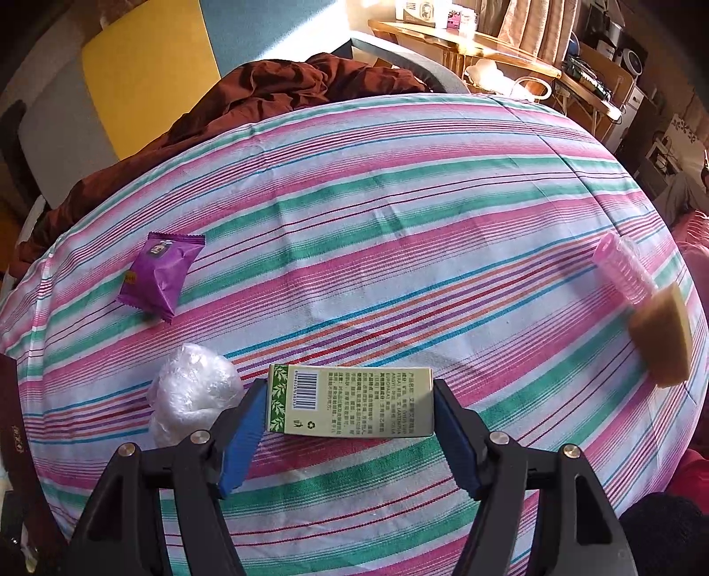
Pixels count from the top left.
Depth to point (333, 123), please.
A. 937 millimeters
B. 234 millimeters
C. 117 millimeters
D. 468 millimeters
B. 234 millimeters
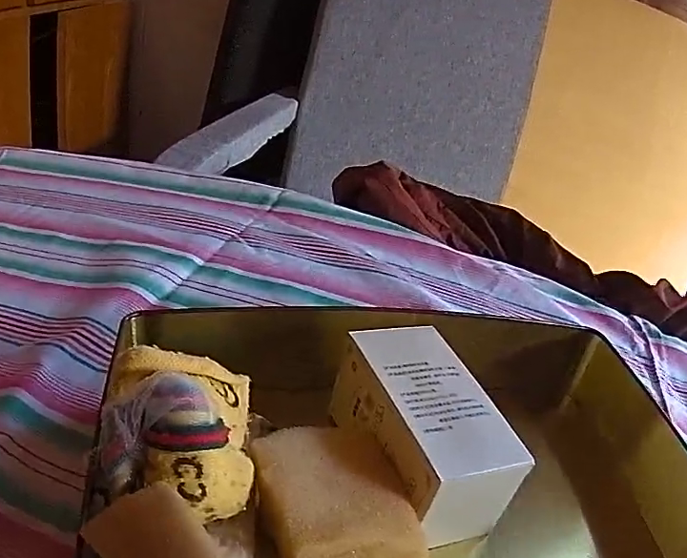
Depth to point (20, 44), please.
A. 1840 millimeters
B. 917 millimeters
B. 917 millimeters
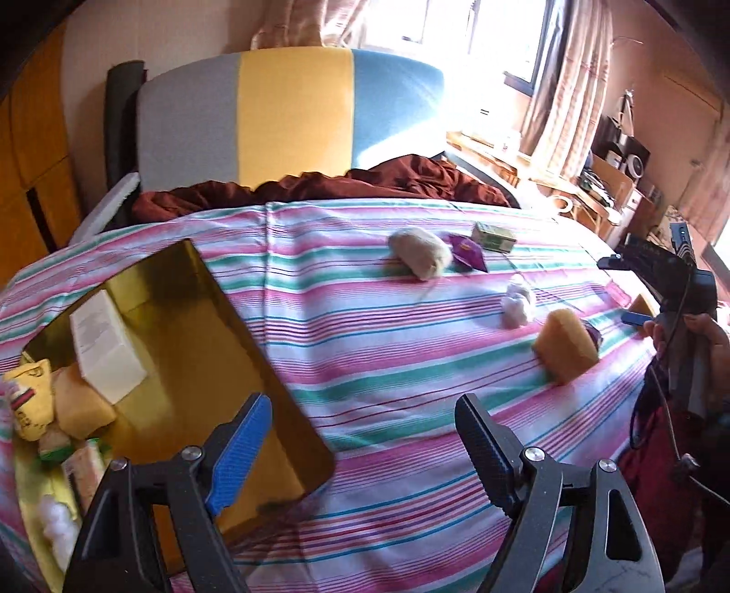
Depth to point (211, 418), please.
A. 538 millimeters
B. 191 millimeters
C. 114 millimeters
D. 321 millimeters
B. 191 millimeters
